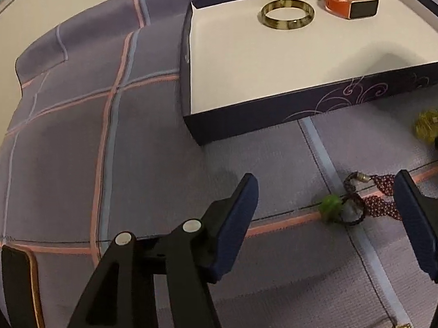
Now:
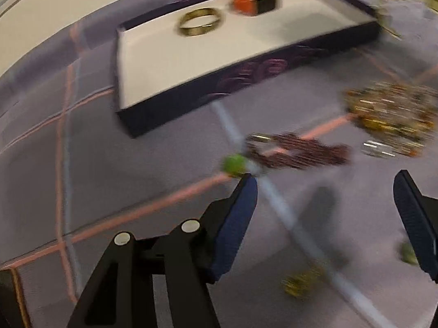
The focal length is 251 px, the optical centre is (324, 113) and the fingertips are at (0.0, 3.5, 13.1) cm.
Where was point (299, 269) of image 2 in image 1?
out of view
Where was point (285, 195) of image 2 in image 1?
[379, 248]
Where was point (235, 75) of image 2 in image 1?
[335, 94]
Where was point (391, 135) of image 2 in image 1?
out of view
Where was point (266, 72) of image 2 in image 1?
[368, 95]
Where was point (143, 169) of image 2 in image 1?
[210, 186]
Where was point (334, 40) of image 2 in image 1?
out of view
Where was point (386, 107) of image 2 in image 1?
out of view
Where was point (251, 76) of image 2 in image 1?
[350, 97]
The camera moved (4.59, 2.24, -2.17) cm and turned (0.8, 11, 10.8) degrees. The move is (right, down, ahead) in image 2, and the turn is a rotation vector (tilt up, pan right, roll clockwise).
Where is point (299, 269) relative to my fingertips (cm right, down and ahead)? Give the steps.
In image 1: out of view, so can't triangulate
Depth by eye ≈ 11.9 cm
Right of the camera ≈ -1.3 cm
Down from the camera ≈ 8.6 cm
From the fingertips = (right, down, depth) - fingertips = (-1.3, 8.6, 11.9) - (0.0, 3.5, 13.1) = (-1.3, 5.1, -1.2) cm
Would the fingertips close on that exact spot? no
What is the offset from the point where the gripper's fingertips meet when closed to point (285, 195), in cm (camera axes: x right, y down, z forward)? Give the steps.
In image 1: (379, 248)
Lens distortion: too large to triangulate
Depth by eye ≈ 15.1 cm
Right of the camera ≈ -2.5 cm
Down from the camera ≈ 5.2 cm
From the fingertips = (right, down, depth) - fingertips = (-2.5, 5.2, 15.1) - (0.0, 3.5, 13.1) = (-2.5, 1.7, 2.0) cm
Would the fingertips close on that exact spot? no
